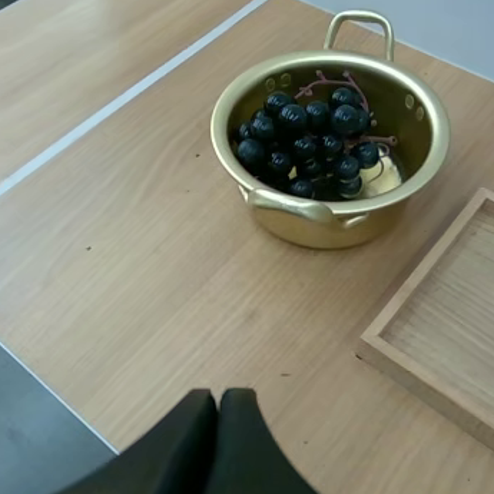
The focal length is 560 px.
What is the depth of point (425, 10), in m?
0.514
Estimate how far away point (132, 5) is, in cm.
60.5
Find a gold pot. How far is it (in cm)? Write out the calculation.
Position in the image: (411, 116)
Opposite edges: (283, 56), (389, 227)
Size in pixels = sqrt((389 - 283)^2 + (227 - 56)^2) = 201 px
True size ≈ 15.8 cm
Distance = focal length * true size / size in pixels = 560 * 15.8 / 201 = 44.0 cm
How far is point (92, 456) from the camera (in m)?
1.087
